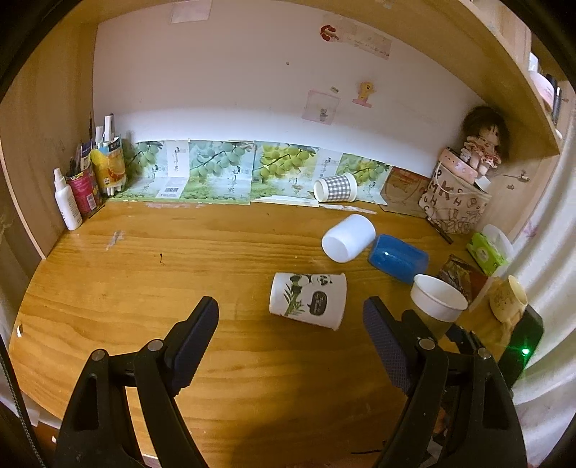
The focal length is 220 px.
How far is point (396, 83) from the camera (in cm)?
37.0
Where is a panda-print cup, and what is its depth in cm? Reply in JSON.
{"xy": [309, 300], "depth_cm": 23.7}
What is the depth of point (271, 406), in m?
0.19
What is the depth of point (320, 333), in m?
0.27
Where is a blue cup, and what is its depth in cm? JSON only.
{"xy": [397, 257], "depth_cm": 33.3}
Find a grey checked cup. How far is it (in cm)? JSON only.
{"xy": [335, 186], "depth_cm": 46.7}
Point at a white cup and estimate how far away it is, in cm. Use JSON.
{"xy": [347, 238], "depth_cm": 34.0}
